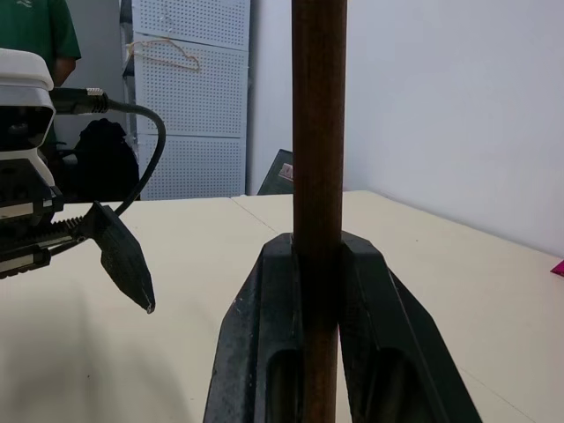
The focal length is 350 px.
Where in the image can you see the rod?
(317, 131)

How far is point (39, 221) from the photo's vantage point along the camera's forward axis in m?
0.188

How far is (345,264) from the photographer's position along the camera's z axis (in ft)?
0.264

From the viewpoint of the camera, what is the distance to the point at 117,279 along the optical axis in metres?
0.183

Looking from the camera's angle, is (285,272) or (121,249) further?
(121,249)

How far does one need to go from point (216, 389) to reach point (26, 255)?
0.179m

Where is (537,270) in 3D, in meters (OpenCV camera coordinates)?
(0.356, 0.081, 0.472)

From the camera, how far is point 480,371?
10.58 inches

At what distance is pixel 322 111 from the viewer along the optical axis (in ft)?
0.242

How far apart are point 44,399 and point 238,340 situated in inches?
8.76

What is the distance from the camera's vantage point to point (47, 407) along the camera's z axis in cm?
20.6

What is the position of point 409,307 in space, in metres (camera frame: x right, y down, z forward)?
(0.025, 0.018, 0.066)

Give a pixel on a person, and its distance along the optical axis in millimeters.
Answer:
[36, 36], 1095 millimeters

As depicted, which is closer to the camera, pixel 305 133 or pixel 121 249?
pixel 305 133

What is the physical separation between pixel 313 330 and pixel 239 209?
1.841 ft

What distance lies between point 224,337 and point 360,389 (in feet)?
0.091

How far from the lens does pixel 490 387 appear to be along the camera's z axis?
0.254 metres

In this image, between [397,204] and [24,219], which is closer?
[24,219]

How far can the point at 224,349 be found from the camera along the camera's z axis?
0.061m
